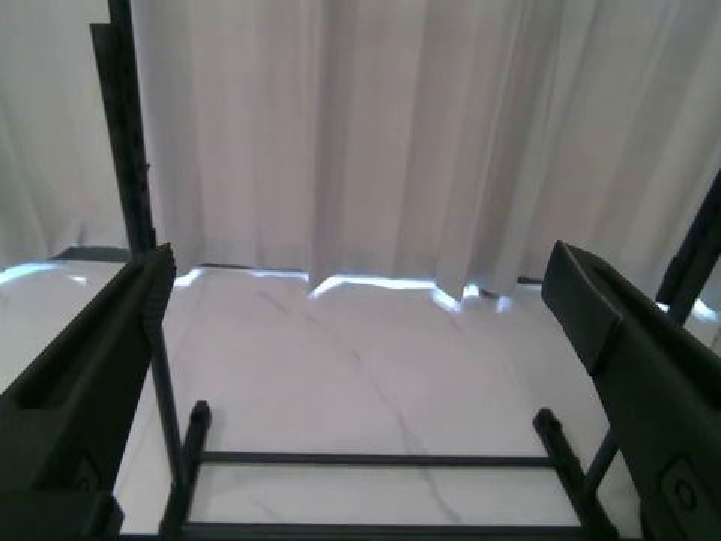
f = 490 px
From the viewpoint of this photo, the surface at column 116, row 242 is 143.4 centimeters away.
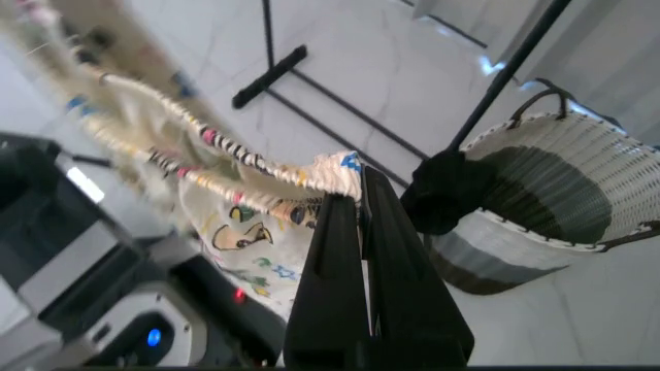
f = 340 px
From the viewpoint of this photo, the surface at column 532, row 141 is 85.3 centimeters away.
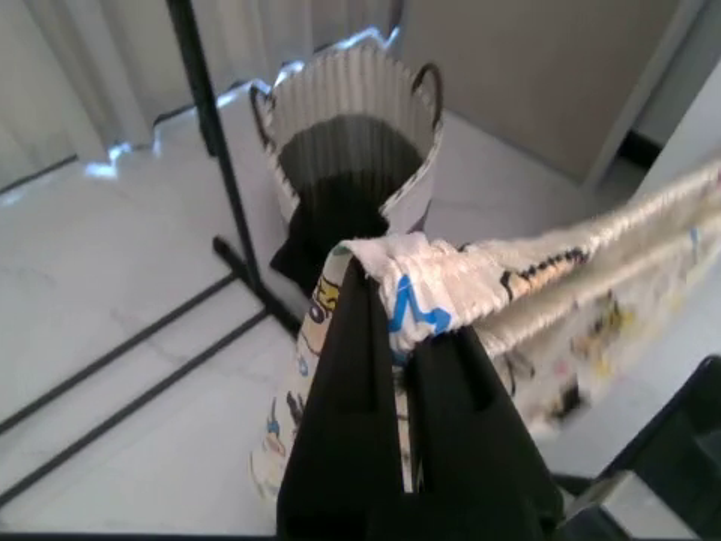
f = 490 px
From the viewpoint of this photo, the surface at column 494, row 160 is 152.5 centimeters away.
